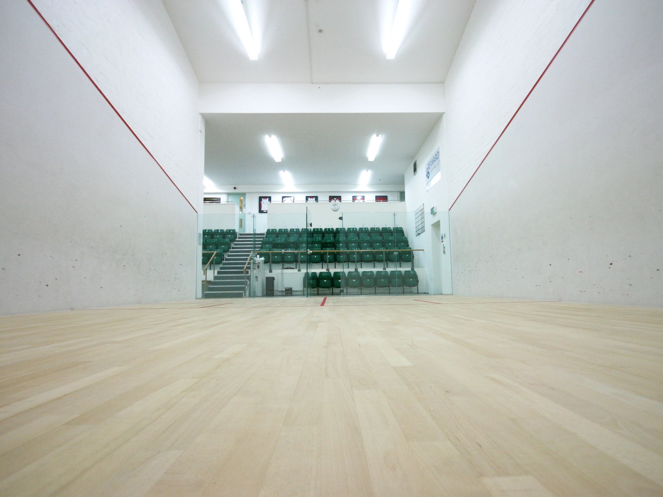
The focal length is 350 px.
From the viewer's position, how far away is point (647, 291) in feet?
7.33

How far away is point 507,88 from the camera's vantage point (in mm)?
4060

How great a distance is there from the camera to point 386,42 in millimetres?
5436

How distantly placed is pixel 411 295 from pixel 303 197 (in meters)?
6.53

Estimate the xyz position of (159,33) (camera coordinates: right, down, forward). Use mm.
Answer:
(-2329, -2907, 4723)

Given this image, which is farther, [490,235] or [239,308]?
[490,235]

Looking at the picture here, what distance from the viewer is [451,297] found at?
479cm

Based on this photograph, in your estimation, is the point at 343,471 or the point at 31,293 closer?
the point at 343,471

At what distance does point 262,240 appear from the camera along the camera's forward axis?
6.10 m

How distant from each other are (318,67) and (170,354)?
6005 millimetres

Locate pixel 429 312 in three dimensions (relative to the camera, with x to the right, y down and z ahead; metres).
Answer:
(0.67, 0.44, 2.37)

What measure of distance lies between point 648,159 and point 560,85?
120 cm

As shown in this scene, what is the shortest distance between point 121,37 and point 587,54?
4.54 meters

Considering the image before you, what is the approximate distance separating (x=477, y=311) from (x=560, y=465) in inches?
84.6

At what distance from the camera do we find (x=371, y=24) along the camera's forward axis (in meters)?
5.12

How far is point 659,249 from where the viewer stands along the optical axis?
84.3 inches

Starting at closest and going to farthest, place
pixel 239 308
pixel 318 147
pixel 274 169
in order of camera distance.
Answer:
1. pixel 239 308
2. pixel 318 147
3. pixel 274 169

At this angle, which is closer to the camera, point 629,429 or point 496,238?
point 629,429

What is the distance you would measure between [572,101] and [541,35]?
1.02 metres

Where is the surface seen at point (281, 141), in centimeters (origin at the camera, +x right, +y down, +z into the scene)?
(-106, -231, 748)

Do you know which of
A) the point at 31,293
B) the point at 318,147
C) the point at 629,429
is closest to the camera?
the point at 629,429

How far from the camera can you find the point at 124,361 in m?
0.88

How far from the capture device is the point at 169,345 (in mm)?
1121
